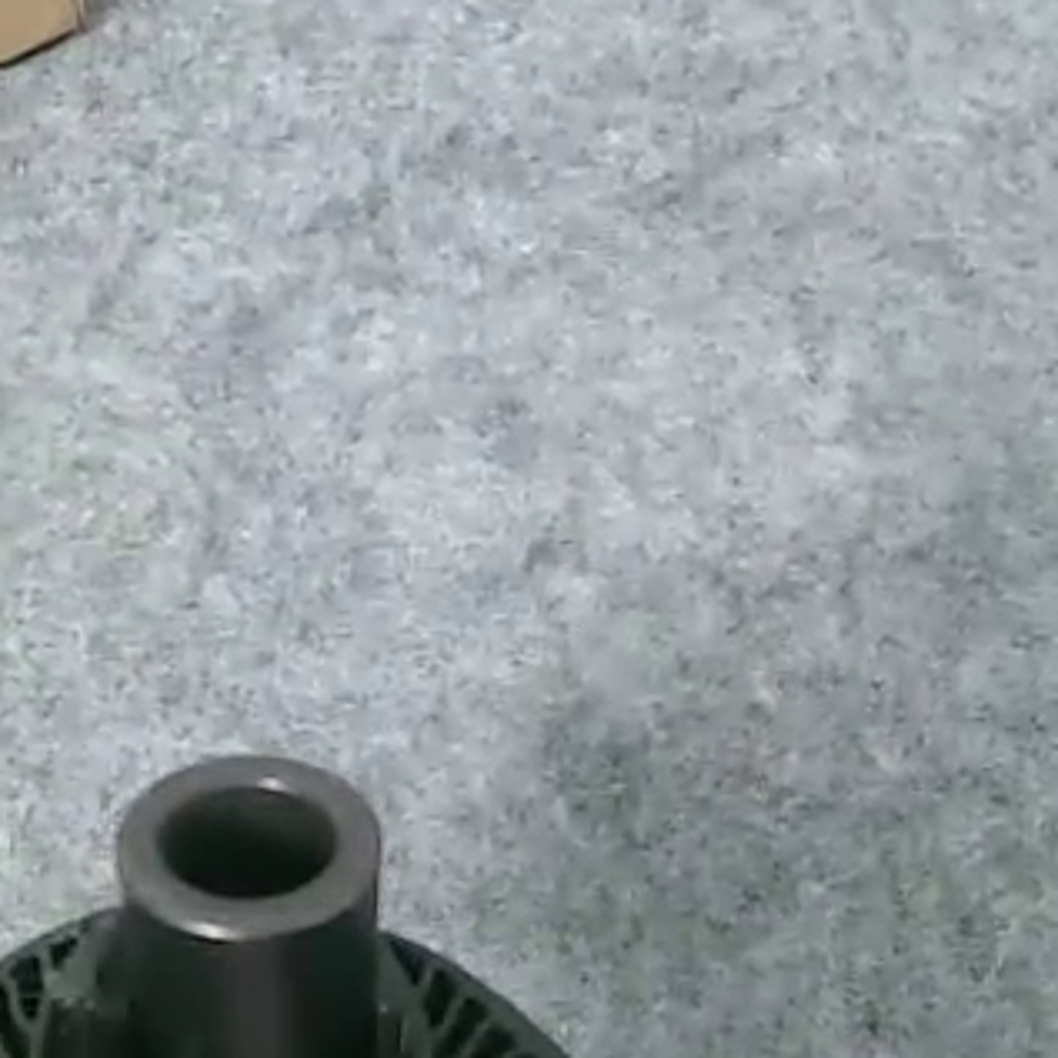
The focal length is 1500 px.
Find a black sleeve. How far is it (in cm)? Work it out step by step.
Pixel: (245, 986)
Edges: (56, 991), (376, 997)
Apparent size = √((376 − 56)² + (997 − 991)²) = 320 px
Real size ≈ 2.5 cm
Depth = focal length × real size / apparent size = 1500 × 2.5 / 320 = 11.7 cm
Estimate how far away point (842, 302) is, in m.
0.243
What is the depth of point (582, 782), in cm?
22.1
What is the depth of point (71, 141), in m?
0.266
